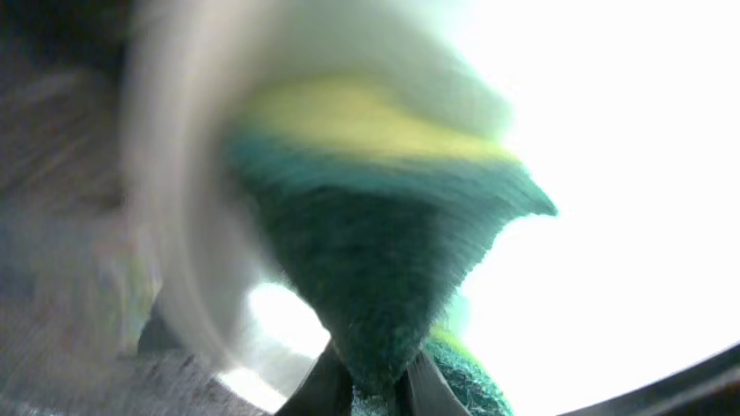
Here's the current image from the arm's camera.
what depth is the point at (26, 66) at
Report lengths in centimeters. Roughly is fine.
roughly 6 cm
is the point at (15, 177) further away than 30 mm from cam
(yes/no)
yes
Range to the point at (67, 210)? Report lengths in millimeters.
roughly 72 mm
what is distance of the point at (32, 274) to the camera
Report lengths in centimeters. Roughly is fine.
roughly 8 cm
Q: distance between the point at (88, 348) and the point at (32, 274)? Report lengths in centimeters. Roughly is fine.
roughly 3 cm
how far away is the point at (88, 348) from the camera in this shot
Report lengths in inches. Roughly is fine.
roughly 4 in
